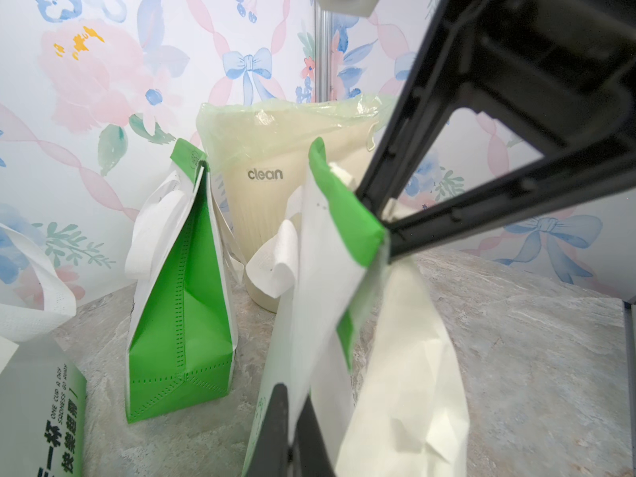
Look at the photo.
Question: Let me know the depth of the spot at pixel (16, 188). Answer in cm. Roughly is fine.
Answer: ~37 cm

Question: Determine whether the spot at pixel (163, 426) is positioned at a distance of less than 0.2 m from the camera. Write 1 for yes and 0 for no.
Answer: 0

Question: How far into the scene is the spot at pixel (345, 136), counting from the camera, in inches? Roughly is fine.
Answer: ~12 in

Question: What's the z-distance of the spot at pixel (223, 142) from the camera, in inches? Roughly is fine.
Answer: ~13 in

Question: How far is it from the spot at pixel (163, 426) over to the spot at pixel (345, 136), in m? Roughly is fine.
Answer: ~0.38 m

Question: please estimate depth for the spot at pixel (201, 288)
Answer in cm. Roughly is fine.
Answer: ~28 cm

